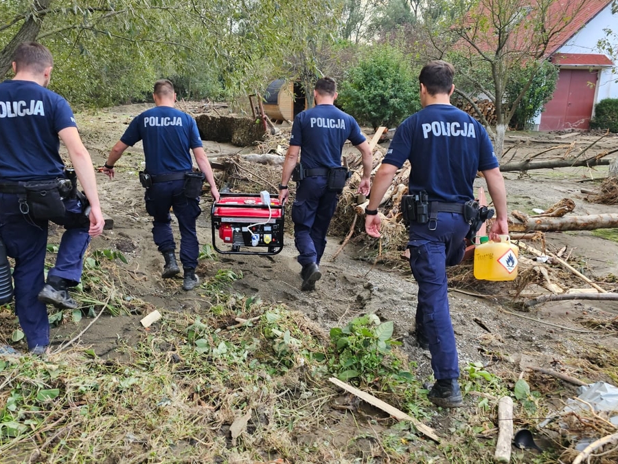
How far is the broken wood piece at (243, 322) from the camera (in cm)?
410.9
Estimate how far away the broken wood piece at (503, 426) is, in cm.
286.7
